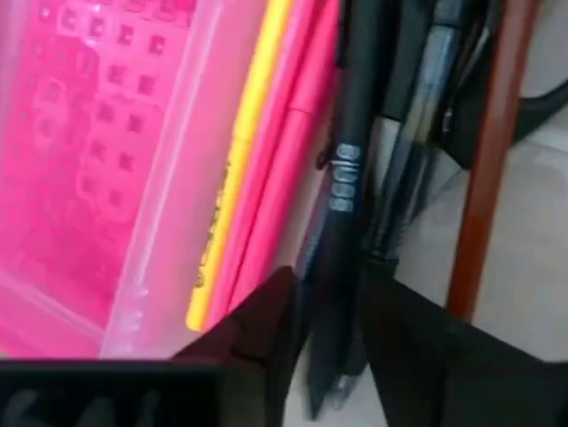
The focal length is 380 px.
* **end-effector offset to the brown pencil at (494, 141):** right 3.3cm; up 4.2cm; back 1.5cm
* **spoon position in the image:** no spoon visible
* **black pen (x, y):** (343, 177)
